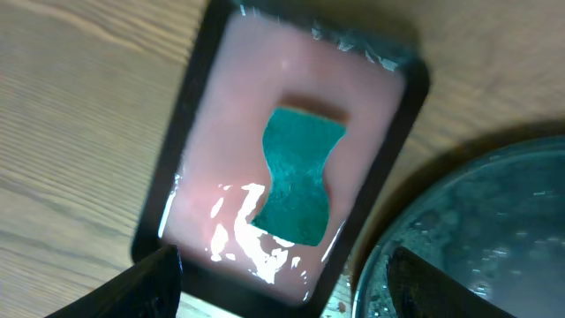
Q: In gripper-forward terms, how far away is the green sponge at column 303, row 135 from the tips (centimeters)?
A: about 15.7 centimeters
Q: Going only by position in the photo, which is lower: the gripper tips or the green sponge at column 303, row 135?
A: the gripper tips
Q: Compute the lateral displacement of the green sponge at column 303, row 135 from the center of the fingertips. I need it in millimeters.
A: 16 millimeters to the right
